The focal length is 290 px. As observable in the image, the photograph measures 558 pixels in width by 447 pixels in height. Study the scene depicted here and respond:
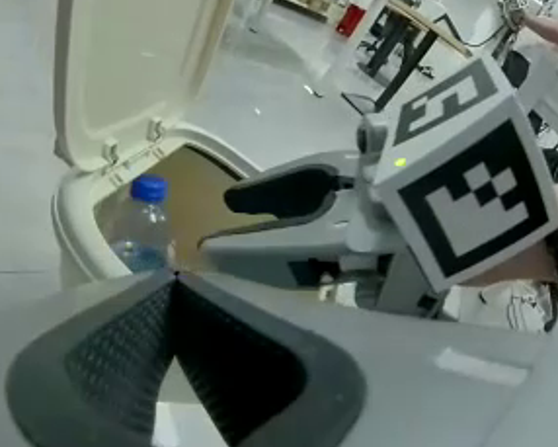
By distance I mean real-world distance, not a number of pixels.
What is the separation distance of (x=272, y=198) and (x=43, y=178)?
2.002ft

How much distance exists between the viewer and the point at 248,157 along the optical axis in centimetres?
102.8

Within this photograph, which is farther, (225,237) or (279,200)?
(279,200)

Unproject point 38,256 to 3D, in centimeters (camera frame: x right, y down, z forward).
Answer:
(-45.5, 9.8, 46.8)

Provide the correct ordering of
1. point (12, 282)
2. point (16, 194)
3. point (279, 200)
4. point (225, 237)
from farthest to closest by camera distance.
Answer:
point (16, 194)
point (12, 282)
point (279, 200)
point (225, 237)

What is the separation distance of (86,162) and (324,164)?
0.606ft

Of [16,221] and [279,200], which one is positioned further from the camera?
[16,221]

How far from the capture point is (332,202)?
17.6cm

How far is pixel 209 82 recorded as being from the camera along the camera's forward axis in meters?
1.186

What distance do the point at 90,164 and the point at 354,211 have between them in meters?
0.195

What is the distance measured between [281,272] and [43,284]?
520mm

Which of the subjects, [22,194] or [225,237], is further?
[22,194]

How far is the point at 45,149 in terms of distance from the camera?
572 millimetres

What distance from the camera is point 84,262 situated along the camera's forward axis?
0.185 metres

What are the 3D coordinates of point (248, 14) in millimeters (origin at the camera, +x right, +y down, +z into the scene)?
(-163, -1919, 2334)

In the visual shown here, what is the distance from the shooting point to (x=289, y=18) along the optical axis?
124.54 inches

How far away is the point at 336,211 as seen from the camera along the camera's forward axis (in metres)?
0.170

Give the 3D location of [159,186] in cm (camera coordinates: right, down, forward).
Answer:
(-11.8, -3.4, 27.9)

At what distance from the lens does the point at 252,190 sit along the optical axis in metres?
0.238

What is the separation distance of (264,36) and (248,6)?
90.9 centimetres

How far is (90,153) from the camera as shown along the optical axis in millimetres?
201

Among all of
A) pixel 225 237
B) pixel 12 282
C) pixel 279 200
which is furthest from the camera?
pixel 12 282

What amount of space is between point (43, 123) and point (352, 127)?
5.202ft
